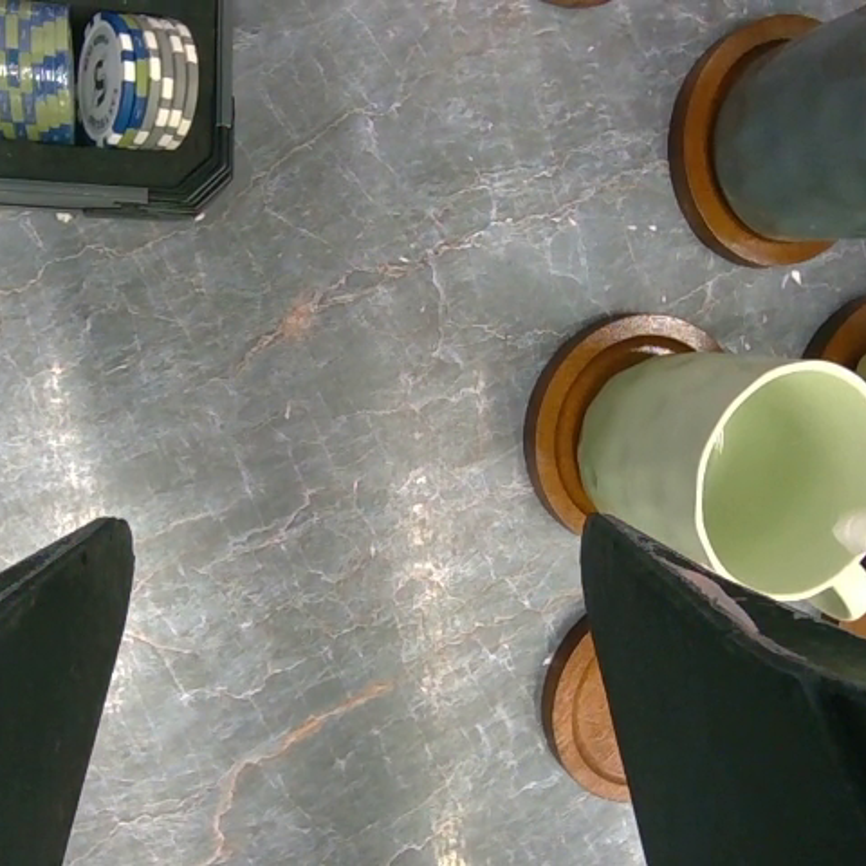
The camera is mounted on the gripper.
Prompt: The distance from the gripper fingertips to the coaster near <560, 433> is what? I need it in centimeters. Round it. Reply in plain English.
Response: Measured at the fingertips, my distance to the coaster near <560, 433> is 21 centimeters.

